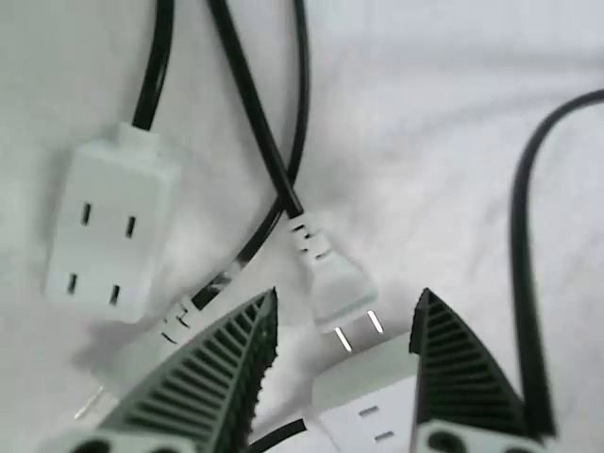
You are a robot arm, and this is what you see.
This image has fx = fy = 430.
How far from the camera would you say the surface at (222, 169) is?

I'd estimate 0.140 m.

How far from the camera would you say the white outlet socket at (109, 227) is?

I'd estimate 0.126 m.

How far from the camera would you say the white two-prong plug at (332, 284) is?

I'd estimate 0.147 m.

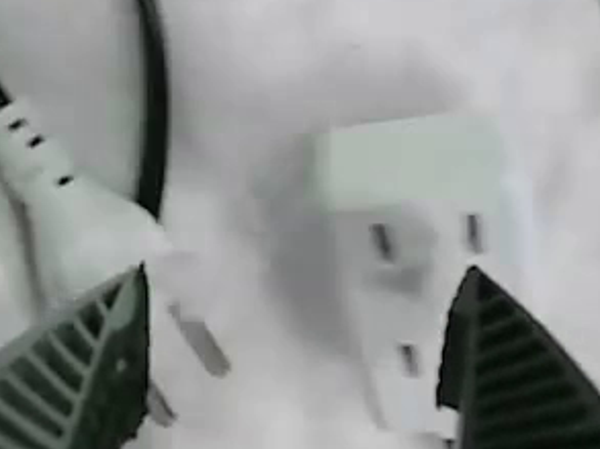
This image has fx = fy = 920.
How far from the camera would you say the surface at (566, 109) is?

I'd estimate 0.152 m.

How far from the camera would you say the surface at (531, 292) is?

I'd estimate 0.167 m.

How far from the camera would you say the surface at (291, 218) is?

I'd estimate 0.157 m.

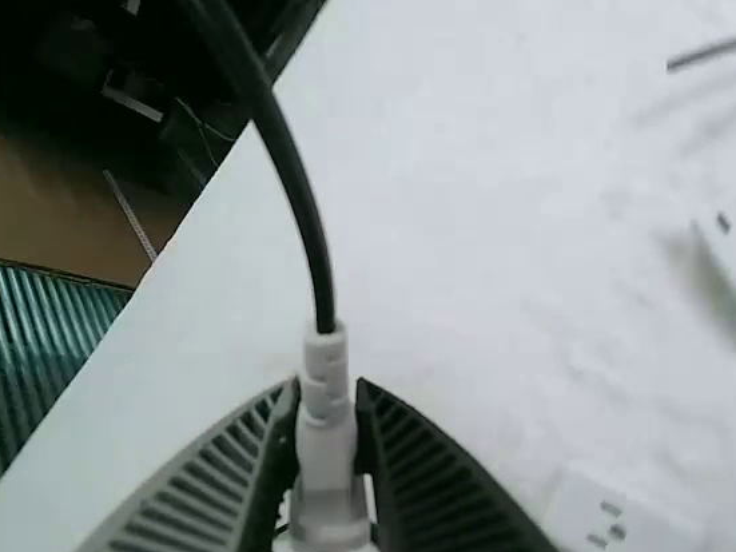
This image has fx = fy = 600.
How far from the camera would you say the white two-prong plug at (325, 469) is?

I'd estimate 0.116 m.

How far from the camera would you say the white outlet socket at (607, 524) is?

I'd estimate 0.236 m.

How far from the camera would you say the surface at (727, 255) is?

I'd estimate 0.230 m.

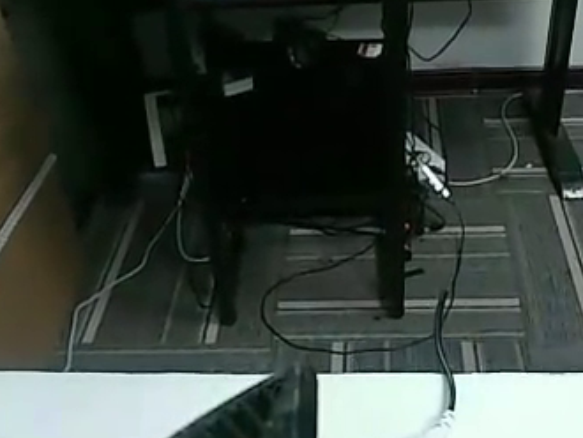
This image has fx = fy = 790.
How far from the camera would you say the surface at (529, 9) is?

I'd estimate 1.979 m.

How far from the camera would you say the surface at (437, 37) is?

I'd estimate 2.054 m.

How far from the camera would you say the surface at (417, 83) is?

I'd estimate 2.127 m.

